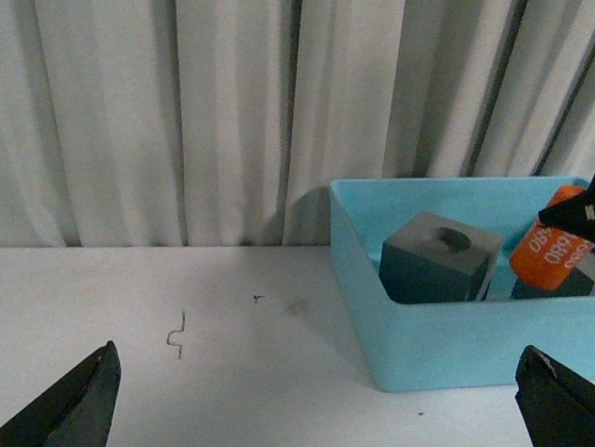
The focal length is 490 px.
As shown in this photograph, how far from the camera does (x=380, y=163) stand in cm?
57.7

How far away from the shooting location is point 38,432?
0.069 meters

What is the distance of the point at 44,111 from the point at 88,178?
0.085 meters

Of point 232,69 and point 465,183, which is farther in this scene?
point 465,183

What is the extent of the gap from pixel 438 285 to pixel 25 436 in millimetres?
429

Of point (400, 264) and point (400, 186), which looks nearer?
point (400, 264)

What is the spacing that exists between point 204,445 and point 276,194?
1.009 feet

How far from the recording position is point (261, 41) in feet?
1.619

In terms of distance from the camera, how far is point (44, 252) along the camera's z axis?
593mm

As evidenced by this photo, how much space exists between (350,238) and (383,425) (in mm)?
177

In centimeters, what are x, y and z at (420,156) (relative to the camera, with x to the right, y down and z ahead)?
(14.5, -7.9, 60.0)

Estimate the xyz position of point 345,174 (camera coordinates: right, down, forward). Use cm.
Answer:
(5.5, -5.6, 57.8)

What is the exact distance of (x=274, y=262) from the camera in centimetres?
59.9

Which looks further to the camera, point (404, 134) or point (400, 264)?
point (404, 134)

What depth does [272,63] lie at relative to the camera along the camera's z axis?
50.6 cm

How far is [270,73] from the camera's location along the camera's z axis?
1.676 ft

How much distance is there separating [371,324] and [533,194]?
1.022 feet

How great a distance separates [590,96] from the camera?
0.560m

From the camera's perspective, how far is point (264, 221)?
0.613 meters

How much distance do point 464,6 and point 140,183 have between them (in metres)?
0.391

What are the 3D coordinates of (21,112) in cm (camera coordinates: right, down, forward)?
(-29.5, -11.9, 50.7)

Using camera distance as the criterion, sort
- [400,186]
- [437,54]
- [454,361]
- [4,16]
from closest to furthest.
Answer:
1. [454,361]
2. [4,16]
3. [437,54]
4. [400,186]

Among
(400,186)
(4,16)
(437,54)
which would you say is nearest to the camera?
(4,16)
